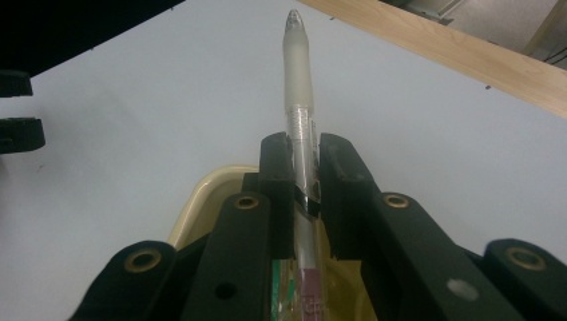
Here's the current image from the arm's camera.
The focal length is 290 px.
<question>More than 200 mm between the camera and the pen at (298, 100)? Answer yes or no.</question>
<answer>no</answer>
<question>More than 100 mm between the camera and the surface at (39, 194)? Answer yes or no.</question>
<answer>yes</answer>
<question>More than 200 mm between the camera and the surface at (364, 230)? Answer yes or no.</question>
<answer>no</answer>
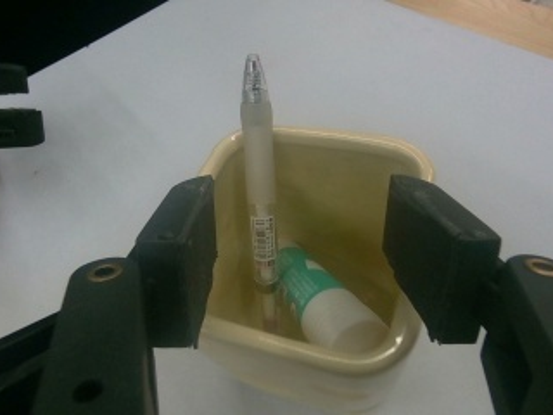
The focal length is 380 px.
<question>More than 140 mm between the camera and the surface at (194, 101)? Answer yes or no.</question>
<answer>yes</answer>
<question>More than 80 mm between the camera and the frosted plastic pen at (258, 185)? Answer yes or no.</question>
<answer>yes</answer>
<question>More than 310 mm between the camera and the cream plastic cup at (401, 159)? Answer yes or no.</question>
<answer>no</answer>
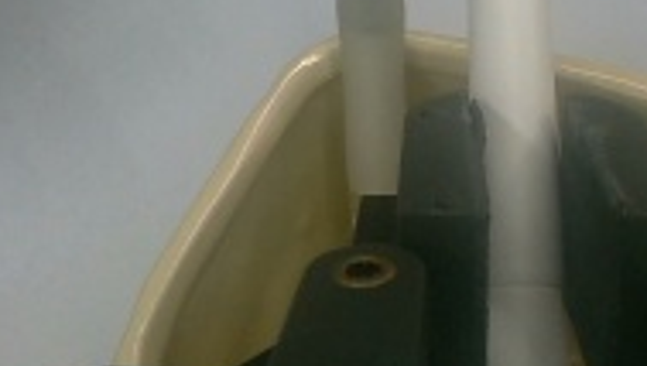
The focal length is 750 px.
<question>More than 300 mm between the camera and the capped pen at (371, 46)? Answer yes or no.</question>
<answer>no</answer>
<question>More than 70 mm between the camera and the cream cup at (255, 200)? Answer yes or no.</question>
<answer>yes</answer>
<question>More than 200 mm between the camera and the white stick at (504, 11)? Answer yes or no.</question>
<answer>no</answer>
